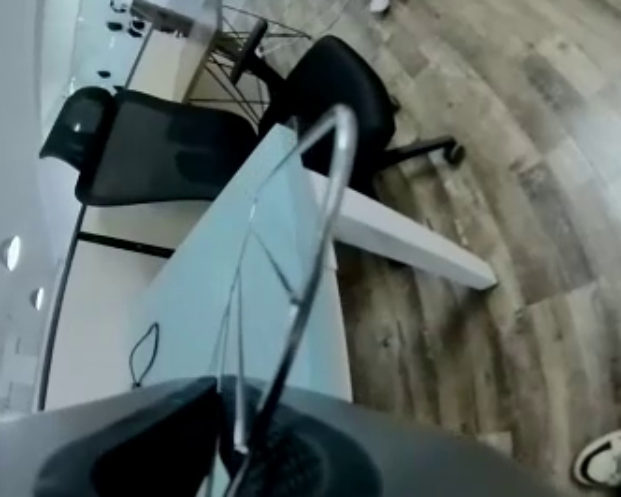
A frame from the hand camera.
Of the spot at (324, 324) and the spot at (483, 269), the one farther from the camera is the spot at (483, 269).
Between the spot at (257, 241) and the spot at (176, 154), the object deeper in the scene is the spot at (176, 154).
Measured from the camera, the closer of the spot at (72, 391) and the spot at (216, 298) is the spot at (216, 298).
In this image, the depth of the spot at (169, 290) is roughly 51 centimeters.
Measured point to point, the spot at (216, 298) and the spot at (483, 269) are 64 centimeters apart.
